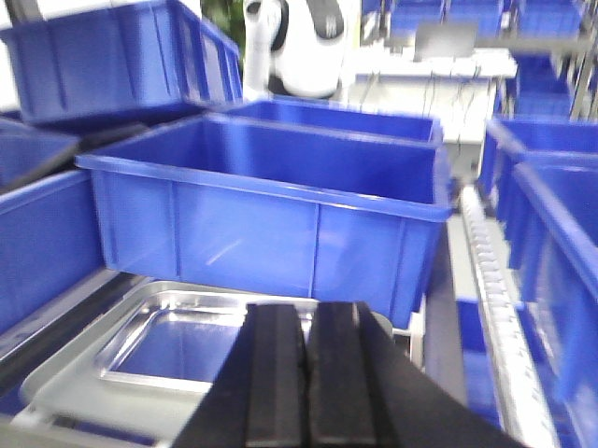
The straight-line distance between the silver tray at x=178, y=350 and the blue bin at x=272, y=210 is 19.8 cm.
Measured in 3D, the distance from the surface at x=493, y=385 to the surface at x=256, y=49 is 147.8 cm.
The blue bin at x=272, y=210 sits 57.1 cm from the camera.
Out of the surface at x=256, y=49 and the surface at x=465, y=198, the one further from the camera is the surface at x=256, y=49.
